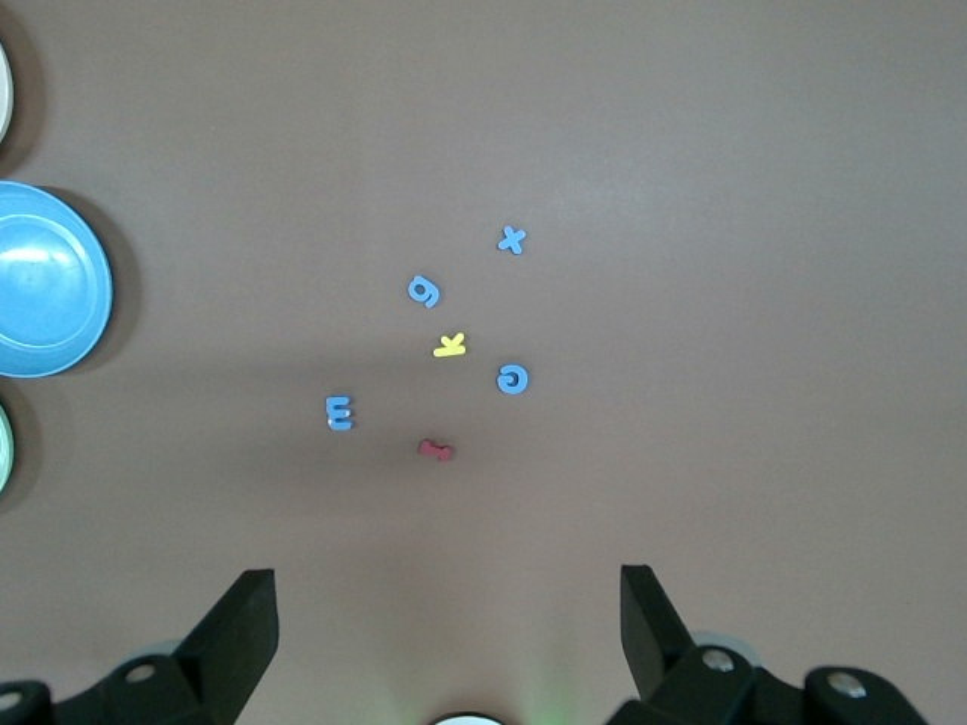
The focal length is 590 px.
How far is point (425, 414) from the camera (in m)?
0.632
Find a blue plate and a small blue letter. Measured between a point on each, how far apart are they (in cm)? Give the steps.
Blue plate: at (55, 272), depth ≈ 60.5 cm
Small blue letter: at (511, 381), depth ≈ 62.3 cm
Gap across the image ≈ 49.1 cm
Depth gap = 62.3 - 60.5 = 1.8 cm
Total distance = √(gap across the image² + depth gap²) = √(49.1² + 1.8²) = 49.1 cm
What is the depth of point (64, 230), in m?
0.596
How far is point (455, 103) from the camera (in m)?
0.576
